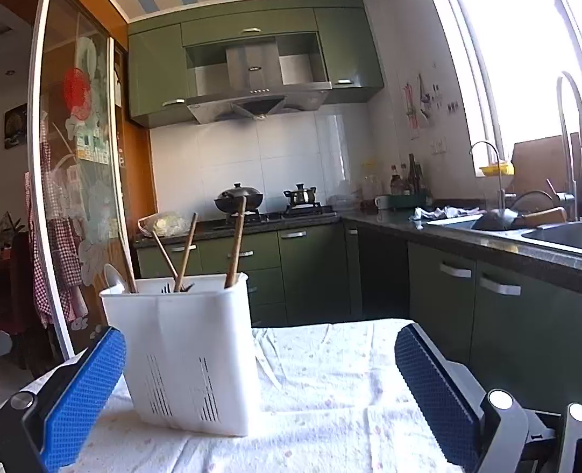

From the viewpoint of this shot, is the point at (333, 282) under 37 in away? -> no
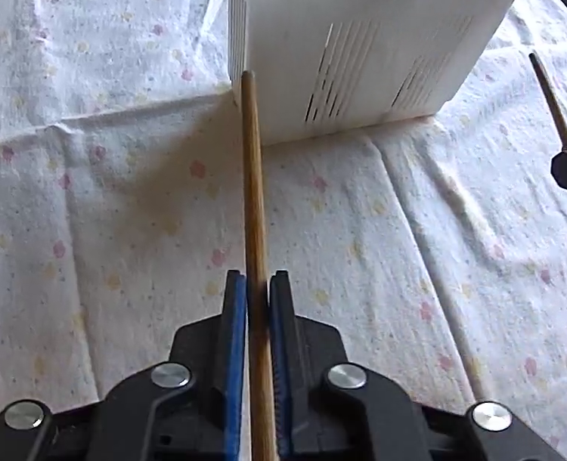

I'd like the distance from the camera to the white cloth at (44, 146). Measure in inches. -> Close to 9.6 in.
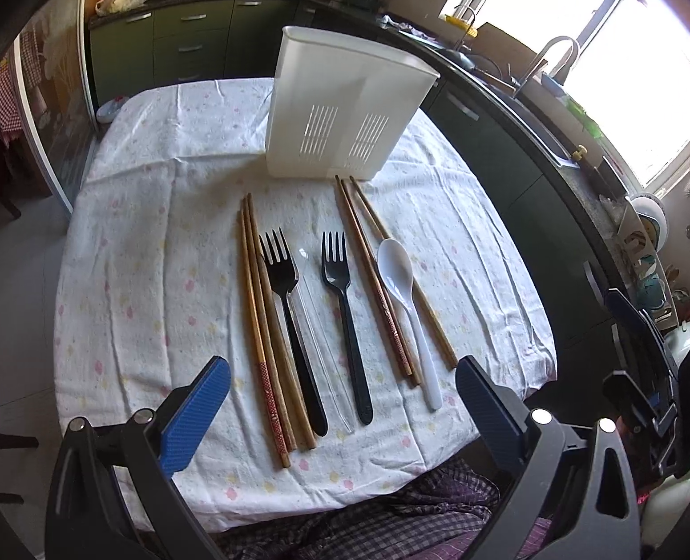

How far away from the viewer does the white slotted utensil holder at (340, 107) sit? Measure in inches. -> Close to 8.4 in.
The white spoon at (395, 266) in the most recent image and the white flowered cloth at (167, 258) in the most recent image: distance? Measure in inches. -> Best guess: 8.4 in.
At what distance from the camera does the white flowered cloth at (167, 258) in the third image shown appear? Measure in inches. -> About 8.0 in from the camera.
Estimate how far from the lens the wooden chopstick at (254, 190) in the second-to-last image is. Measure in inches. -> 5.4 in from the camera.
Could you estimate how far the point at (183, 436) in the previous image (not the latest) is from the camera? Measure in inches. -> The depth is 2.7 in.
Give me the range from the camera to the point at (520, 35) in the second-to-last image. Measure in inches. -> Estimated at 13.1 in.
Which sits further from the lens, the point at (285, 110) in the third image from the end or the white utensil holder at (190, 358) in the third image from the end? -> That would be the point at (285, 110) in the third image from the end.
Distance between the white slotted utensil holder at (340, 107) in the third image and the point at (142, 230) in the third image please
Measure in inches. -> I get 8.6 in.
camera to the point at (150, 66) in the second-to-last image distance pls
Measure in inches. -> Looks like 10.8 in.
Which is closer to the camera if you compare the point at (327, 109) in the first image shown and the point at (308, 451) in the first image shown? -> Closer: the point at (308, 451) in the first image shown
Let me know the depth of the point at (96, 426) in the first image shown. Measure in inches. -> Approximately 11.2 in.
